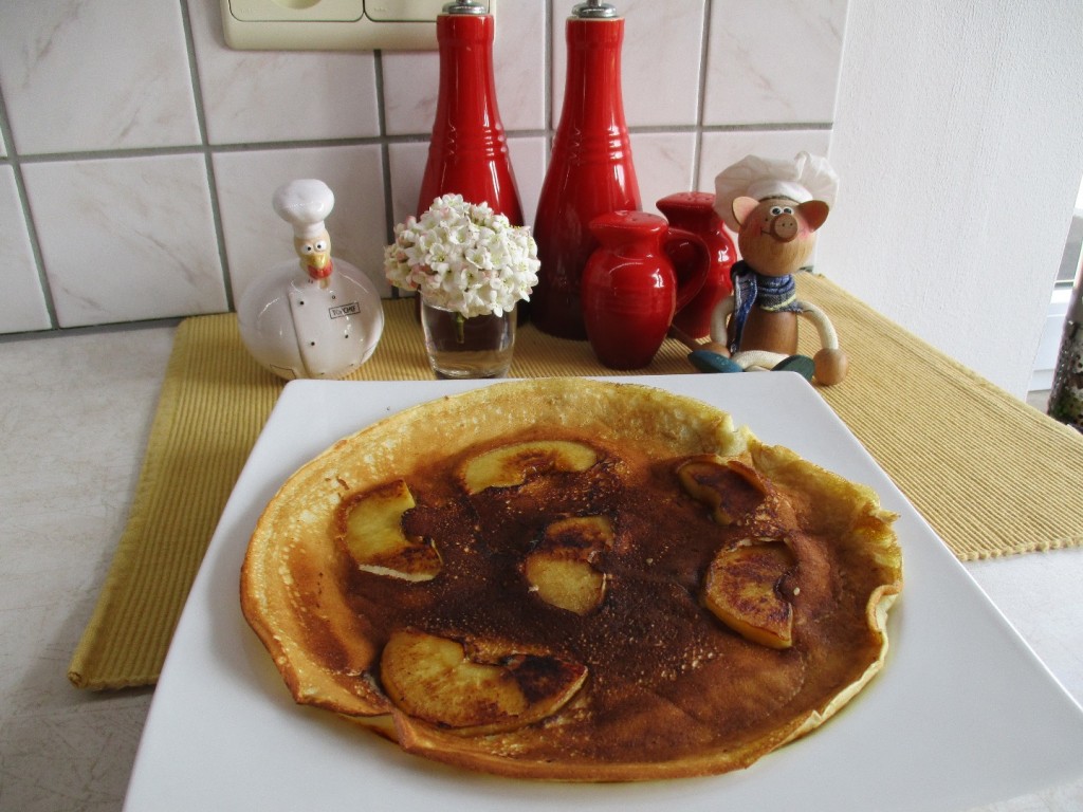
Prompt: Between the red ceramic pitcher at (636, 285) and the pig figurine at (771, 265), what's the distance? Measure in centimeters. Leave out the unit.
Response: 7.5

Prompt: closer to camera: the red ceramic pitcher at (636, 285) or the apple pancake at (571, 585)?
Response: apple pancake

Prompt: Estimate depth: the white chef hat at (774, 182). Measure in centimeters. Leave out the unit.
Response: 66.4

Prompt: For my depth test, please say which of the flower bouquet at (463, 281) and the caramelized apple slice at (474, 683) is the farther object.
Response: flower bouquet

